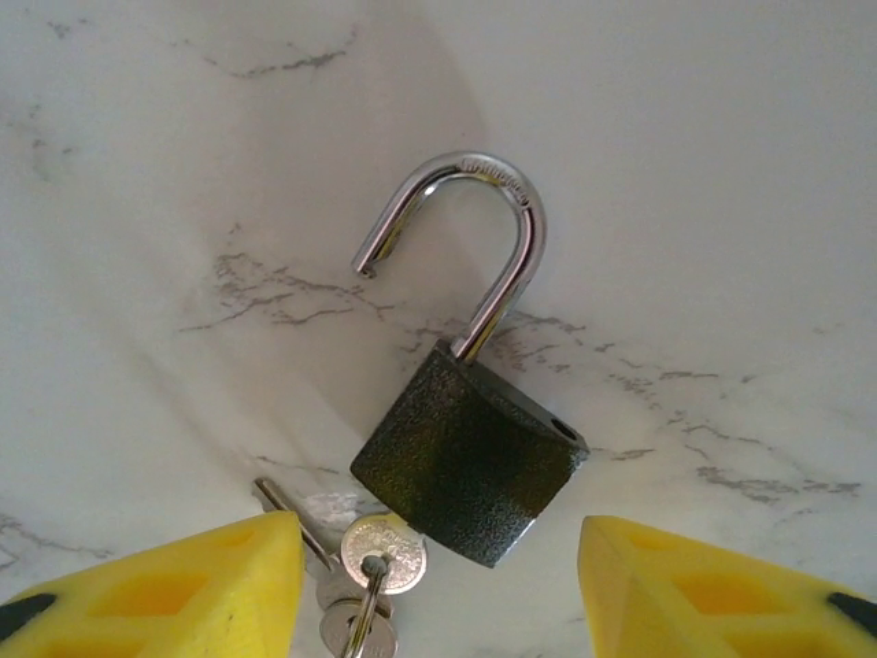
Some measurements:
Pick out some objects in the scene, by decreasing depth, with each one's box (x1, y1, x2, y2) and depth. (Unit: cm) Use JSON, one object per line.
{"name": "silver key", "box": [319, 602, 397, 658], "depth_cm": 11.0}
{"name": "silver key", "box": [254, 477, 393, 618], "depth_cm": 11.0}
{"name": "silver key", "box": [340, 514, 428, 595], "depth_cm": 10.6}
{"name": "metal key ring", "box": [340, 555, 389, 658], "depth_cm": 10.5}
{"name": "black padlock", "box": [351, 152, 589, 566], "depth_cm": 8.9}

